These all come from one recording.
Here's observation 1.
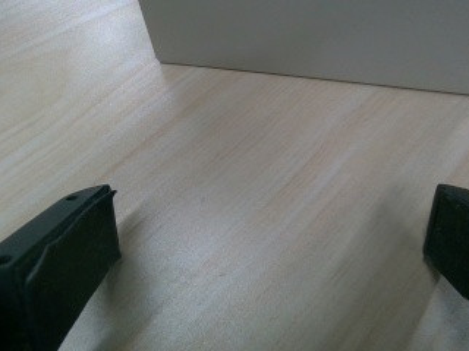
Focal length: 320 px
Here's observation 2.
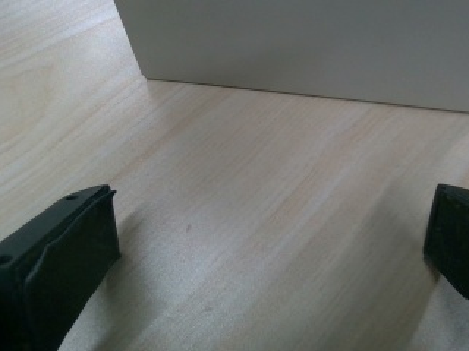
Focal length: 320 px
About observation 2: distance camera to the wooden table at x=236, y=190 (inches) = 4.3
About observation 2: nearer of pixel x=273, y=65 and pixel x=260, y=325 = pixel x=260, y=325
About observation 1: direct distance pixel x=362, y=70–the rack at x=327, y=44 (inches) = 0.7
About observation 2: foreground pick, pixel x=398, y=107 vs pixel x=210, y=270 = pixel x=210, y=270
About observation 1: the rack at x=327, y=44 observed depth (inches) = 4.6
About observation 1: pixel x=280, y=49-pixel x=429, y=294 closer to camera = pixel x=429, y=294
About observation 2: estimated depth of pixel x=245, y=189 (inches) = 4.3
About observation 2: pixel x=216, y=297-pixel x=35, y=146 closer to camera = pixel x=216, y=297
